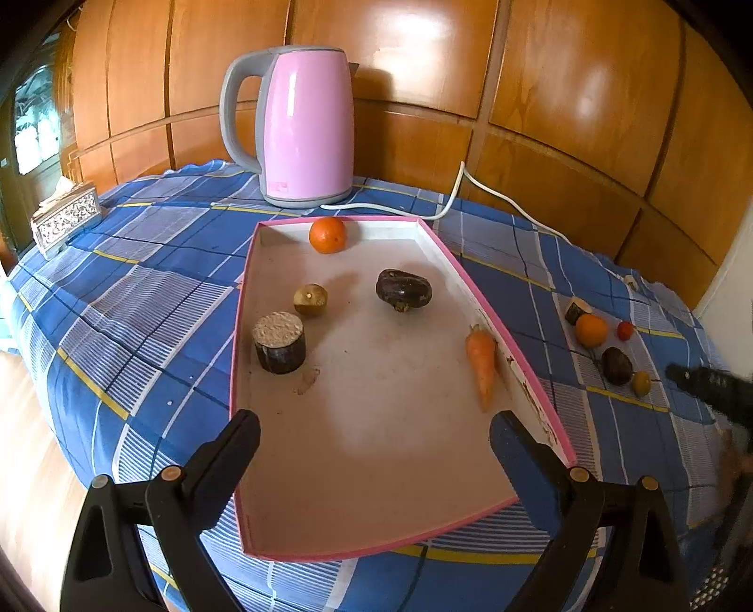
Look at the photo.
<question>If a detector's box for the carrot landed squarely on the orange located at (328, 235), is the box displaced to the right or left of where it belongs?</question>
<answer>Left</answer>
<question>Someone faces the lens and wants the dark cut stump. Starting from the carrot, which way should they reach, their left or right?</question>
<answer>Right</answer>
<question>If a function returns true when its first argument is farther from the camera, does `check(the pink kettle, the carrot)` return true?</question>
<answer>Yes</answer>
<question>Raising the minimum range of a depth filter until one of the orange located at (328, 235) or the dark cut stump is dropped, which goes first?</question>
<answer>The dark cut stump</answer>
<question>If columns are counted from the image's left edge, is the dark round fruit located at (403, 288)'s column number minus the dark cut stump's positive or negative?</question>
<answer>Positive</answer>
